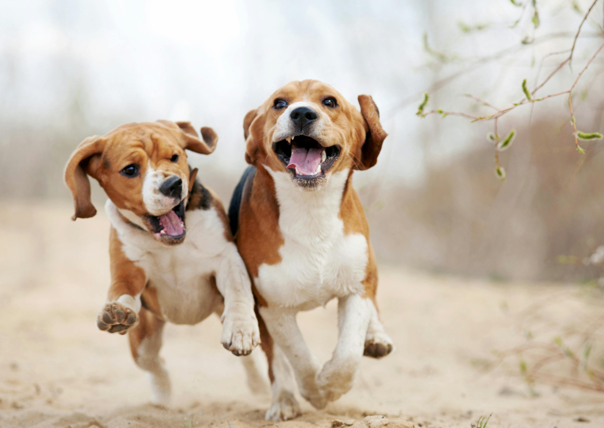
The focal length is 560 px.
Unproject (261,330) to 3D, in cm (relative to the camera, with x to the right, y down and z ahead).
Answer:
(-25, 72, 345)

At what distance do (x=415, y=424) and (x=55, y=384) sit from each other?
3411mm

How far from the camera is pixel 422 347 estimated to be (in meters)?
6.91

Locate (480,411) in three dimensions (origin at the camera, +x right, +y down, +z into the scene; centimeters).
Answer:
(130, 145, 407)

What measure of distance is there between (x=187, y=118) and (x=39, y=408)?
7.41ft

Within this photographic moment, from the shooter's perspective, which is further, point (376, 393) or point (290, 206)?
point (376, 393)

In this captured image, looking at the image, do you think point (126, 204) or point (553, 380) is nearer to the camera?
point (126, 204)

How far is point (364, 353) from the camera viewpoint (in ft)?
10.8

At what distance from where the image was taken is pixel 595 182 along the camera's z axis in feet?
33.3

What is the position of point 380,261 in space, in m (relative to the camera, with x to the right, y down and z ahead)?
(1.77, 1.08, 12.58)

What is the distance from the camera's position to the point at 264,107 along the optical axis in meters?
3.26

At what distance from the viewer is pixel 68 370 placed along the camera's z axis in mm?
5727

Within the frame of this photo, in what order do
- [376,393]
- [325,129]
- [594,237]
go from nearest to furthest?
[325,129] → [376,393] → [594,237]

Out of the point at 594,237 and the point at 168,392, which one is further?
the point at 594,237

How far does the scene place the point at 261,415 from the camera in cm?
357

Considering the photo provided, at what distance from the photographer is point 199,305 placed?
347cm

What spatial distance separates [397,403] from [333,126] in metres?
2.51

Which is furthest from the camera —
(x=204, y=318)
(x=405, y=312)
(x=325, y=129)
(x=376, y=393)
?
(x=405, y=312)

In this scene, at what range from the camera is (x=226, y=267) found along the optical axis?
3.28 meters

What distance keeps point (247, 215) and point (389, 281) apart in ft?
21.1

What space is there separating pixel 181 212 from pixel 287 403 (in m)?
1.37

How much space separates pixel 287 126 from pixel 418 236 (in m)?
10.4

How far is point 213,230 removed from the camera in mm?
3330
